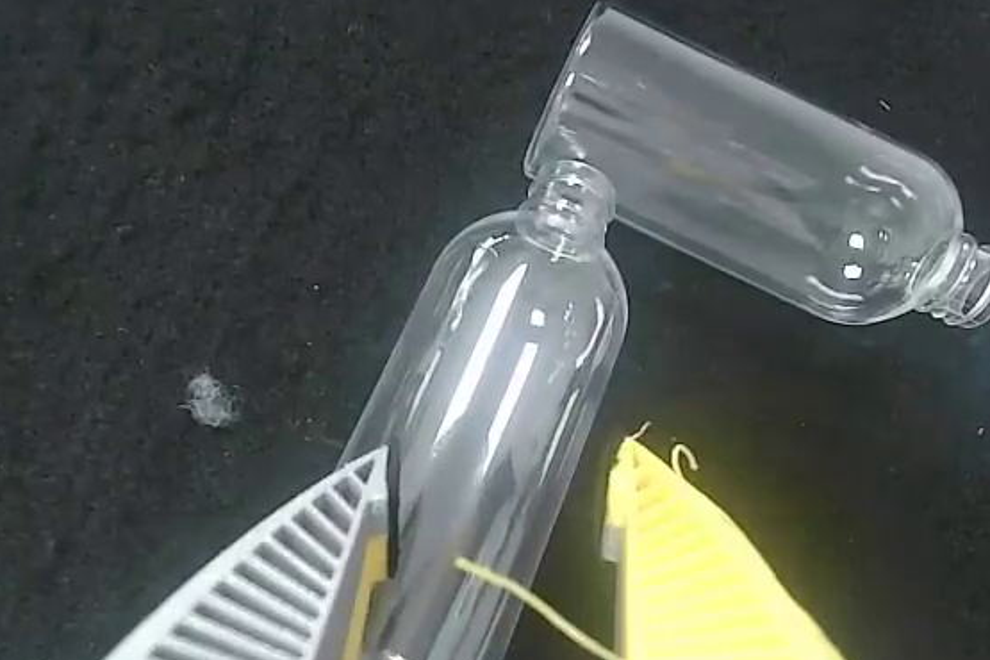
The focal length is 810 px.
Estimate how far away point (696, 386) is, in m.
0.195
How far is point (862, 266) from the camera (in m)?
0.174
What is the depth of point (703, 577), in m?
0.105
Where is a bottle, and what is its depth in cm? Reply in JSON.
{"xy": [482, 405], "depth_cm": 14.9}
